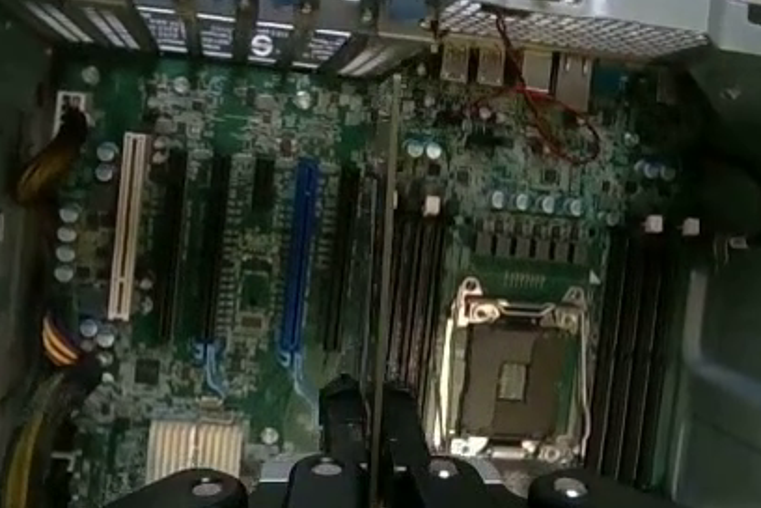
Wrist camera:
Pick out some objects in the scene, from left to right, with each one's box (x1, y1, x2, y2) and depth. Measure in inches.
blue plastic part: [278, 159, 321, 364]; 13.8 in
blue plastic part: [591, 64, 630, 97]; 14.5 in

